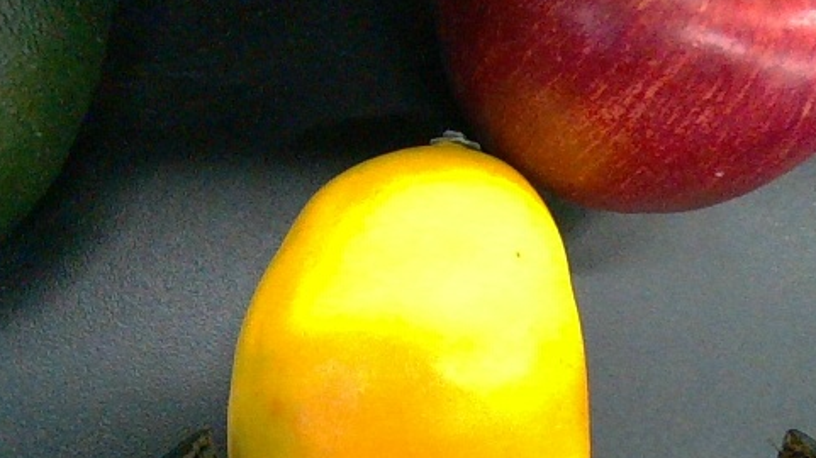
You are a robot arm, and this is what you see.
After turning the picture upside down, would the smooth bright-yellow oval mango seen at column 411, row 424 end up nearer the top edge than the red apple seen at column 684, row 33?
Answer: yes
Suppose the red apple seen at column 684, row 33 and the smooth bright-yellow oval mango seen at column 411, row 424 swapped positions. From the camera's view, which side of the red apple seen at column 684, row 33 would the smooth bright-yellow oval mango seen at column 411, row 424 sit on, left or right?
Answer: right
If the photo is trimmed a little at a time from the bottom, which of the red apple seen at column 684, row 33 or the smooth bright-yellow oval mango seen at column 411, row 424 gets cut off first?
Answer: the smooth bright-yellow oval mango
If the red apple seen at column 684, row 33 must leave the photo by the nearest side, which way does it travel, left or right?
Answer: right
